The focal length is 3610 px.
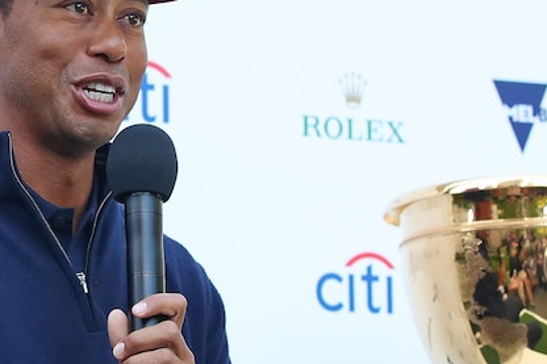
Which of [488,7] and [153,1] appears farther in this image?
[488,7]

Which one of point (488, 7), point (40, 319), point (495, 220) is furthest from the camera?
point (488, 7)

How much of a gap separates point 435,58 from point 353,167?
0.92 ft

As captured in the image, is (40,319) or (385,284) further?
(385,284)

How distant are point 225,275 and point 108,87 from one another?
4.34 ft

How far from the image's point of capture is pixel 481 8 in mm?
6152

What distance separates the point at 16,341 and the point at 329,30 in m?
1.94

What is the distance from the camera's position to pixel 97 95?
4.40 meters

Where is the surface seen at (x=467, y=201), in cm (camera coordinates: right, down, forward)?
(28, 3, 514)

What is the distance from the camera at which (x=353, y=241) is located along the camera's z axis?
5876 mm

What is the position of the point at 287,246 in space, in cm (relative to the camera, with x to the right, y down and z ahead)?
(2, 10, 579)

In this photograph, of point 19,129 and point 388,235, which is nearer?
point 19,129

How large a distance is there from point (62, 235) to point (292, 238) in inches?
57.5

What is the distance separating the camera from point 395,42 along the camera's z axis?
602 centimetres

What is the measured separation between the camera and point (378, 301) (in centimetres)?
590

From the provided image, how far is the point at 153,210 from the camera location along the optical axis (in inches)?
145

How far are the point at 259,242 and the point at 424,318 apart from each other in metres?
0.52

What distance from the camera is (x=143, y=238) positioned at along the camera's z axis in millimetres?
3625

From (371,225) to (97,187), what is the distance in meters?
1.44

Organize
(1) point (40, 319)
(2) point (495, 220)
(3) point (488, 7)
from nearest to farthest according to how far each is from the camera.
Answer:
(1) point (40, 319), (2) point (495, 220), (3) point (488, 7)

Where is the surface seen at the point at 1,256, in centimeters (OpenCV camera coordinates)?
(-32, 9, 420)

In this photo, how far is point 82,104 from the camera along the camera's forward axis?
4.38 metres

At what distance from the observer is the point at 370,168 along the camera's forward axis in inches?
234
